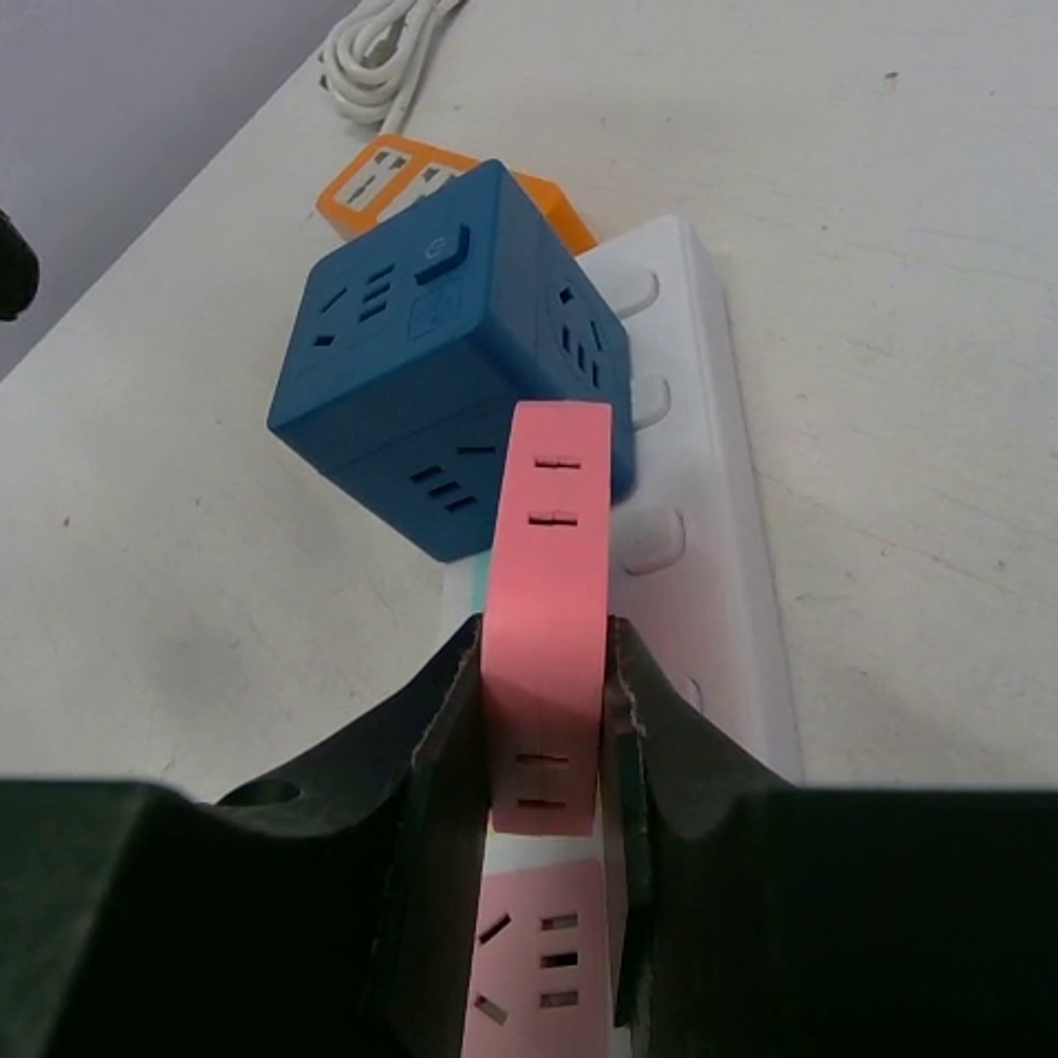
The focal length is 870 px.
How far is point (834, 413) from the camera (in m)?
0.225
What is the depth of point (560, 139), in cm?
37.5
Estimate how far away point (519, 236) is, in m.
0.185
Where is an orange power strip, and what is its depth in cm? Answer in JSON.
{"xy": [397, 170], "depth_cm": 36.6}
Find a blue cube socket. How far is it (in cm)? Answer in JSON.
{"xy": [457, 314], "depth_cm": 16.6}
